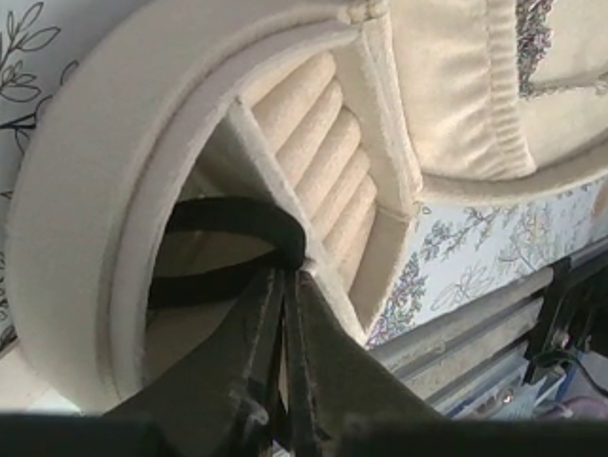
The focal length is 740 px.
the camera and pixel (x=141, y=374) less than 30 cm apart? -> yes
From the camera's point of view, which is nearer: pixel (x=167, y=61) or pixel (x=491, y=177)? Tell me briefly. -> Pixel (x=167, y=61), it seems.
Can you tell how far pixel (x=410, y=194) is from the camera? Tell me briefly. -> 18.8 cm, roughly.
